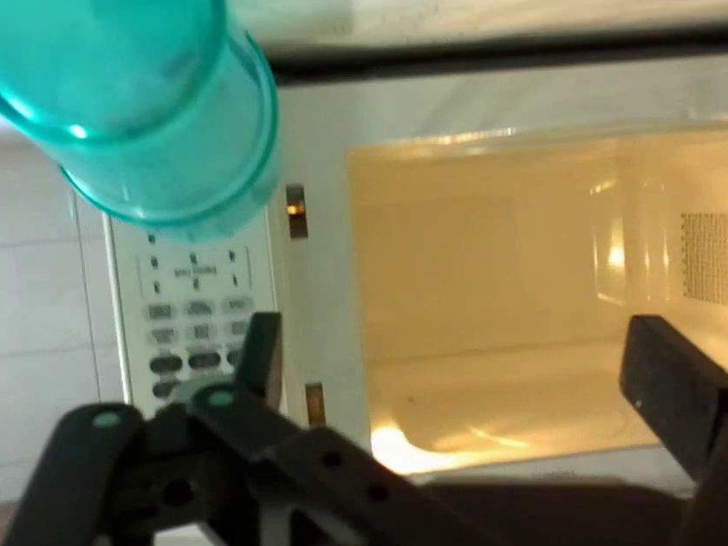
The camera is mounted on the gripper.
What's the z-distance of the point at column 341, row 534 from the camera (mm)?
Around 82 mm.
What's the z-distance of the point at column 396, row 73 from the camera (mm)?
Around 347 mm.
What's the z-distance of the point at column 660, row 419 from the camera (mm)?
Around 145 mm.
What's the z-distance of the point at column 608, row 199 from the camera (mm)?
Around 623 mm.
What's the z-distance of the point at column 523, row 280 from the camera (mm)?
Around 623 mm.
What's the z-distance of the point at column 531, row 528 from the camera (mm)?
Around 88 mm.
